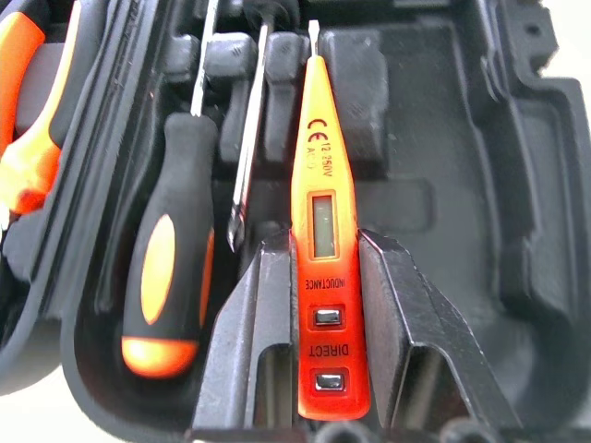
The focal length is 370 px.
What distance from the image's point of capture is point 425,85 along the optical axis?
0.14 m

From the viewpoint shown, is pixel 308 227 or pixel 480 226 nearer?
pixel 308 227

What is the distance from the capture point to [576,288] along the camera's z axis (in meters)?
0.09

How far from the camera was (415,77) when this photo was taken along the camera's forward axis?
14.3 cm

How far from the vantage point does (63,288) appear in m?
0.11

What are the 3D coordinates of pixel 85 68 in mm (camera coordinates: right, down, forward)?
(-79, -59, 137)

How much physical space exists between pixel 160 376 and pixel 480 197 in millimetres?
117

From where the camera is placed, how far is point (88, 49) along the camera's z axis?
0.459 ft

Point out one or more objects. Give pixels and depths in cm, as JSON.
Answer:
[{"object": "slim red screwdriver", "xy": [323, 278], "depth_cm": 8.8}]

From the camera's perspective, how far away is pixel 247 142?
127mm

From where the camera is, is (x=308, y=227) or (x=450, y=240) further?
(x=450, y=240)

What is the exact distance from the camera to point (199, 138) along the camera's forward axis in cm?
12.6

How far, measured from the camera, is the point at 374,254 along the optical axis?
8.0cm

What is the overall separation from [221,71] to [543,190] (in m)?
0.11

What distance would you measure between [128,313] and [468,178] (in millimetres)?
119

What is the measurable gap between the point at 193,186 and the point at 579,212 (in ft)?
0.36

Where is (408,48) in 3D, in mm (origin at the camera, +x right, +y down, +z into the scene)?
(47, -72, 148)

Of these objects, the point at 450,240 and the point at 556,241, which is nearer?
the point at 556,241
